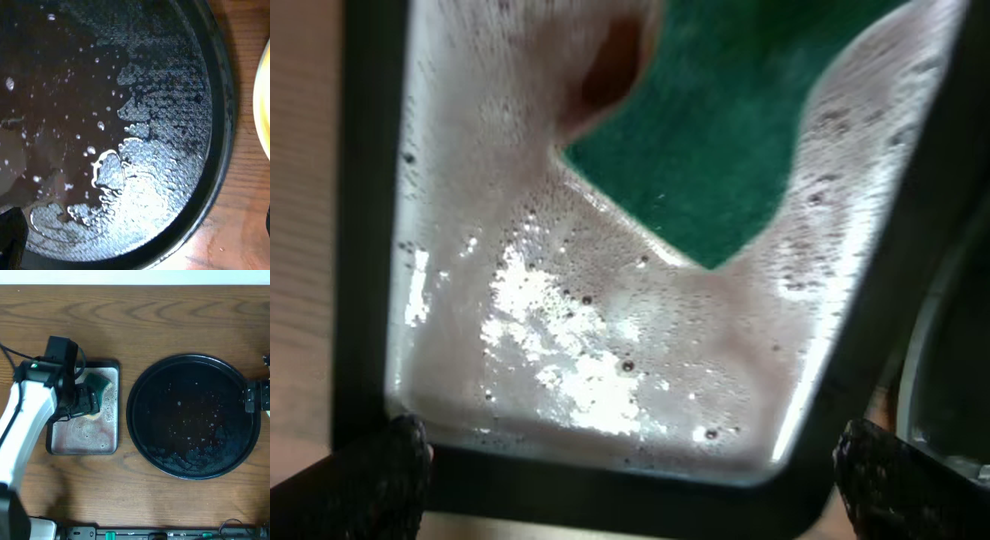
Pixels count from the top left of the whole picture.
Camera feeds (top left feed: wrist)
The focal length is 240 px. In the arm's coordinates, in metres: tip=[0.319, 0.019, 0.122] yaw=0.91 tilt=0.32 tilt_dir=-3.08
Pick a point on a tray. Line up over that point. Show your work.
Tray: at (51, 97)
Spot straight below the gripper: (171, 146)
Error right in the image ≈ -0.117 m
Error up in the image ≈ 0.042 m
Image right, in the arm's axes = (cos(yaw), sin(yaw)) = (cos(0.91), sin(0.91)) = (0.614, 0.790)
Image up, in the arm's axes = (-sin(yaw), cos(yaw)) = (-0.790, 0.614)
Move = error right × image right + error up × image up = -0.117 × (0.614, 0.790) + 0.042 × (-0.790, 0.614) = (-0.105, -0.067) m
New position = tip + move = (0.319, 0.019) + (-0.105, -0.067) = (0.214, -0.048) m
Distance to move = √((-0.105)² + (-0.067)²) = 0.125 m
Lined up before moving (within 0.02 m)? 0.125 ≥ 0.02, so no
